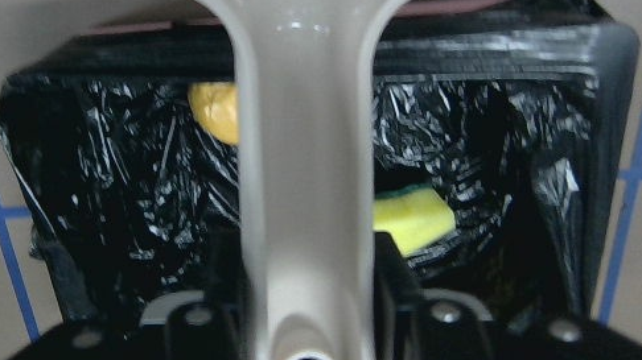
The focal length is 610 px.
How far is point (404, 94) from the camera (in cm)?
36.6
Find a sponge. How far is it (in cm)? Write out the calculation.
Position in the image: (412, 212)
Opposite edges: (396, 191), (427, 245)
Apparent span = sqrt((427 - 396)^2 + (245 - 191)^2) = 62 px
Real span ≈ 4.0 cm
Depth = focal length * real span / apparent span = 610 * 4.0 / 62 = 39.4 cm
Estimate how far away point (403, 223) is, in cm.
38.1
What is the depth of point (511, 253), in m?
0.390
